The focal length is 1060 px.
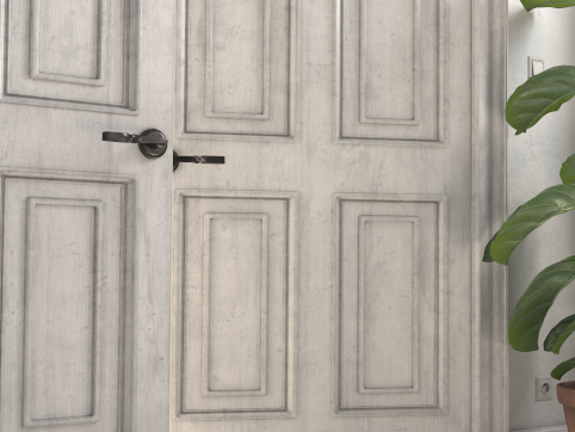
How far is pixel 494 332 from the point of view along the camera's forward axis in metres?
3.40

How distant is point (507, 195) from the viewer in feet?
11.2

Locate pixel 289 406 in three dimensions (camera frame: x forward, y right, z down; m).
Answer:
(3.27, 0.01, 0.59)

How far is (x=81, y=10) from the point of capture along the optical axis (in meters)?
2.71

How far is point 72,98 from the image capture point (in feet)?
8.79

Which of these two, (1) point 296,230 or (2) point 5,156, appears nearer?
(2) point 5,156

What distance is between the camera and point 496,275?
340cm

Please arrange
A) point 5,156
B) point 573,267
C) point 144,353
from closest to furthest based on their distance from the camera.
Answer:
point 5,156 → point 144,353 → point 573,267

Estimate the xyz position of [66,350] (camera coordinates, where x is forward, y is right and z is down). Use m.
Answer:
(2.65, -0.55, 0.33)

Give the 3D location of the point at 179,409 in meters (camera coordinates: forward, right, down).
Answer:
(3.21, -0.33, 0.59)

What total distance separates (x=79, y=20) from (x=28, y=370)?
0.88m

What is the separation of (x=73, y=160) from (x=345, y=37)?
1100 mm

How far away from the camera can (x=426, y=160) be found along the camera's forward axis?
3380 mm

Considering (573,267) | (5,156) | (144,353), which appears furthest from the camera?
(573,267)

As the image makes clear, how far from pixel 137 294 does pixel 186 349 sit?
0.54 metres

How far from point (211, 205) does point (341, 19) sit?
728 millimetres

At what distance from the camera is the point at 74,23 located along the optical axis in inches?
106

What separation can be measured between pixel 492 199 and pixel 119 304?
1323 mm

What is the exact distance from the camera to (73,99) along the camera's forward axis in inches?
106

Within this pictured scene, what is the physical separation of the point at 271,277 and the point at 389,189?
0.47 m

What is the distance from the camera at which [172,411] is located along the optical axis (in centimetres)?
319

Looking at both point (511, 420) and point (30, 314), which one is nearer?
point (30, 314)
